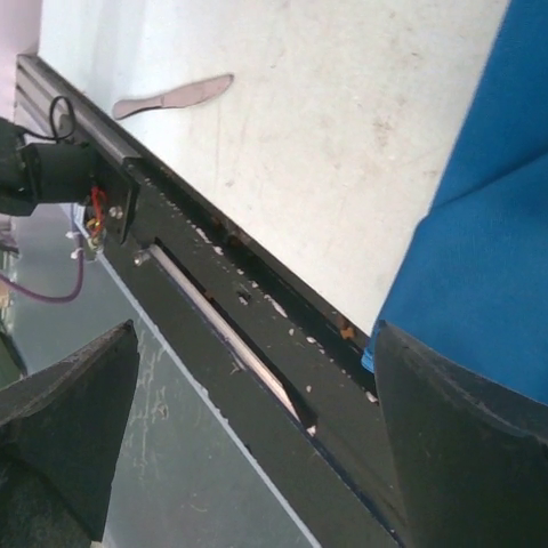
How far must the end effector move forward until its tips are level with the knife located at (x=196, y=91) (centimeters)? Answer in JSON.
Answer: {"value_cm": 27.4}
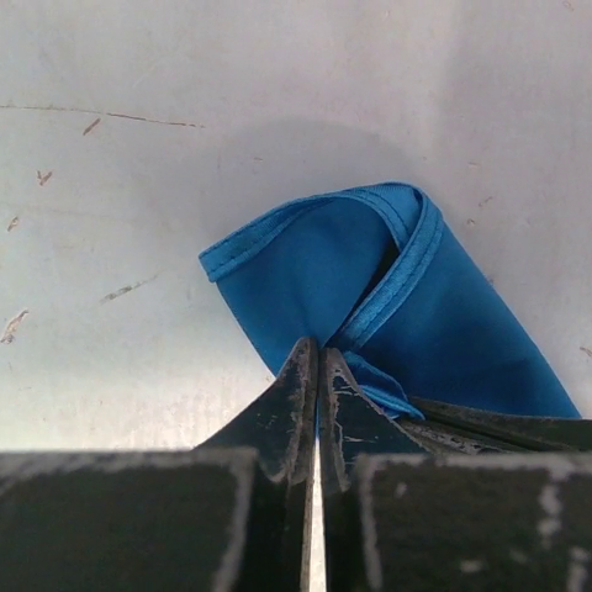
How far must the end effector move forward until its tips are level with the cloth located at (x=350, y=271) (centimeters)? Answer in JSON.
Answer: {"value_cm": 2.2}
